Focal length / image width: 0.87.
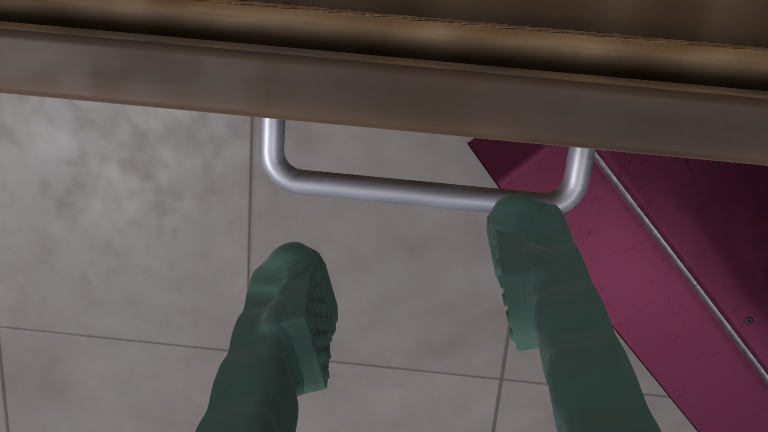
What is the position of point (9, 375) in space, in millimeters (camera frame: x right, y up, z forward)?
(-609, -259, 1096)

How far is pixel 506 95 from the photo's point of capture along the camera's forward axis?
0.200 metres

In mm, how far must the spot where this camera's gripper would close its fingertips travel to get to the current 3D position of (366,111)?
56

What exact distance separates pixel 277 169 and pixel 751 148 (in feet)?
0.536

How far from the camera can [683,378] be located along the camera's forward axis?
803 millimetres

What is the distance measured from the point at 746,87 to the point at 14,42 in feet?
0.758

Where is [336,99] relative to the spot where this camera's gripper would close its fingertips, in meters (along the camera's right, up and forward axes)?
(-0.021, 0.048, 0.031)

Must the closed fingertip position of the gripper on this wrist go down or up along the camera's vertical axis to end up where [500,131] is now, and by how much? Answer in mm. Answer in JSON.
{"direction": "up", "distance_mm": 39}

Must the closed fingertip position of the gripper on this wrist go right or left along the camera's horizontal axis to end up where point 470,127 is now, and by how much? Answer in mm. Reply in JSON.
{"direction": "right", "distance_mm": 19}

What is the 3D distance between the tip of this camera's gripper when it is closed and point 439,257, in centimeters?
82.3

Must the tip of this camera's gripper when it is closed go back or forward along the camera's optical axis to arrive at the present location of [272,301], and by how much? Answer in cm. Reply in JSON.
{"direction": "back", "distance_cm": 1.9}

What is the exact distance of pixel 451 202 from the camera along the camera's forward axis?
0.263 metres

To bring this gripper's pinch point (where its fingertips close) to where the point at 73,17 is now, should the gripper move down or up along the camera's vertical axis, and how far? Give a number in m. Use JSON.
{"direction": "up", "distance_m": 0.079}

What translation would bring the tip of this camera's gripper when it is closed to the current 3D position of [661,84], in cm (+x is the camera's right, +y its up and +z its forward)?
(8.0, 5.4, 3.9)

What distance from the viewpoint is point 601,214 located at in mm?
752

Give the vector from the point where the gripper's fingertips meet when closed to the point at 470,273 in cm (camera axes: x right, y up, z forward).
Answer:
(12.1, -7.2, 82.3)

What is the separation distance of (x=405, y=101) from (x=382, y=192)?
0.067 metres

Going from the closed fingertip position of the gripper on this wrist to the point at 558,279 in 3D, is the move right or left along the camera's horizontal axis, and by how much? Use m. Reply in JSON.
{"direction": "right", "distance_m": 0.027}

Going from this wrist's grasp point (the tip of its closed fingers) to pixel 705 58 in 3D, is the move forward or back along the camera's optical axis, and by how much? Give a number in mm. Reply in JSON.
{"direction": "forward", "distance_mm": 43}

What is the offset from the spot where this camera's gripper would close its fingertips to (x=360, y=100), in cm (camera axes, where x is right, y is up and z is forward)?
(-1.4, 4.8, 3.0)
